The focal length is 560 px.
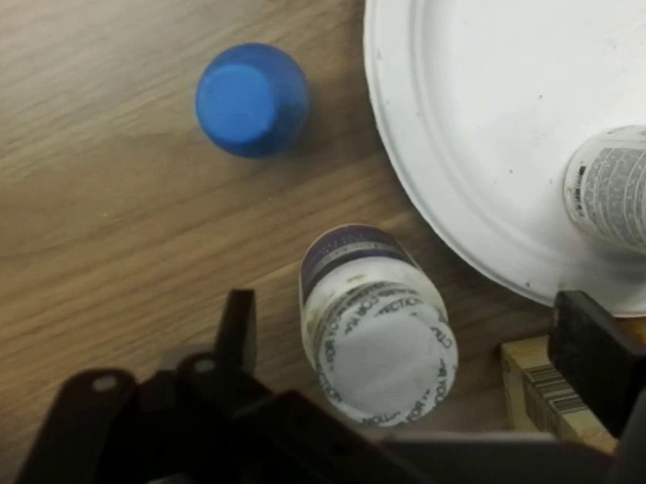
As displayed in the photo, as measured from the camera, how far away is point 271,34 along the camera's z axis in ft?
0.689

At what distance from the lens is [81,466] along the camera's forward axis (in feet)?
0.281

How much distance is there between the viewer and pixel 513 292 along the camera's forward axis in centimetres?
24.0

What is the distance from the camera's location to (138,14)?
8.10 inches

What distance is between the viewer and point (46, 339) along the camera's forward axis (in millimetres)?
233

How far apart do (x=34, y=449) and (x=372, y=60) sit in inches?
6.14

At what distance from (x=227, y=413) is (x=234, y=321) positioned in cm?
3.9

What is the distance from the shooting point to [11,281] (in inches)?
8.91

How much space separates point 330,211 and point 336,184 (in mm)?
11

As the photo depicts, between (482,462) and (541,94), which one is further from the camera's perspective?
(541,94)

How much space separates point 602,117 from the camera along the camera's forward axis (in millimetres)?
224

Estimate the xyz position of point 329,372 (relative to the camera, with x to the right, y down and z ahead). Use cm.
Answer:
(0.2, 3.6, 15.4)

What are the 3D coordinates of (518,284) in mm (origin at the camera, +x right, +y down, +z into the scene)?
(74, 16, 217)

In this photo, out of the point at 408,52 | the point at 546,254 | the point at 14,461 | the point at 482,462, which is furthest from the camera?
the point at 14,461

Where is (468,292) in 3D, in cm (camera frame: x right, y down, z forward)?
(6.1, 2.1, 23.9)

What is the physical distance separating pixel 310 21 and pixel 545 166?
0.108m

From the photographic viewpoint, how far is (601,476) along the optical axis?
0.088 metres

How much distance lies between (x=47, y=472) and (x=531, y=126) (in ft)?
0.661

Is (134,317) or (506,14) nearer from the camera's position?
(506,14)

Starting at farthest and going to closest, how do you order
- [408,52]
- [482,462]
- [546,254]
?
1. [546,254]
2. [408,52]
3. [482,462]

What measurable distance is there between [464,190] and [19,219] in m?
0.175

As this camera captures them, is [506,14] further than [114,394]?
Yes

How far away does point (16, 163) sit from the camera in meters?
0.216
